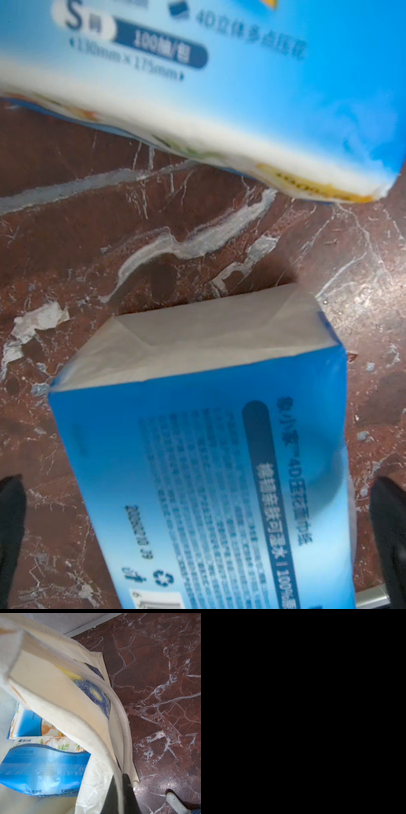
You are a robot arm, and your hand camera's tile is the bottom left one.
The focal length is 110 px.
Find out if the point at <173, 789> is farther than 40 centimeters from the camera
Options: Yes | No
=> No
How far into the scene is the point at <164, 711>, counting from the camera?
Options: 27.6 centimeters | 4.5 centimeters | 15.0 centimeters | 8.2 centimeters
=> 27.6 centimeters
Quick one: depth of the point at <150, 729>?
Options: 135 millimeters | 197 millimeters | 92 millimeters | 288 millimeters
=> 288 millimeters
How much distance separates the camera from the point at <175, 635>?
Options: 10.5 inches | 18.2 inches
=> 10.5 inches
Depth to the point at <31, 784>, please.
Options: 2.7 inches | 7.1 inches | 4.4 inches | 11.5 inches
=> 7.1 inches
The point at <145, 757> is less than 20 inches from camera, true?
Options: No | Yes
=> Yes
